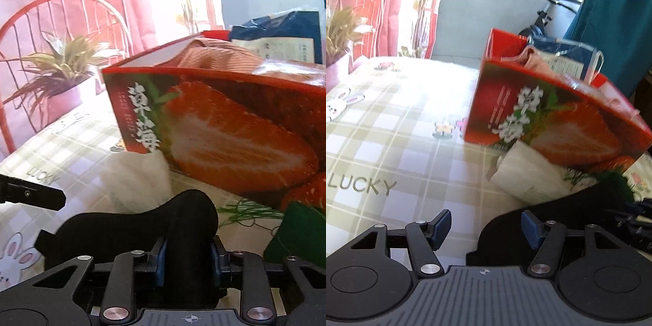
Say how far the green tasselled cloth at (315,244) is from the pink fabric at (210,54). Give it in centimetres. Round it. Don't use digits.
twenty-five centimetres
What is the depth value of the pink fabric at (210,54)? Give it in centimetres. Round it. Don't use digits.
twenty-nine centimetres
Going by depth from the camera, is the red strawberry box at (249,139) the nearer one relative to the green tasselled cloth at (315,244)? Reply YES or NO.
NO
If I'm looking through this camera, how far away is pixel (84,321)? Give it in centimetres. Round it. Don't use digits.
five centimetres
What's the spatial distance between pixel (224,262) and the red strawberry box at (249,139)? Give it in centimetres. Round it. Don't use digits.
twelve centimetres
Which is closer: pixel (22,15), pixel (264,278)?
pixel (264,278)
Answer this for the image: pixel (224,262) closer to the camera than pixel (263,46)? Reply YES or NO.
YES
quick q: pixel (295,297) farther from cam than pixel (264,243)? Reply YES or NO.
NO
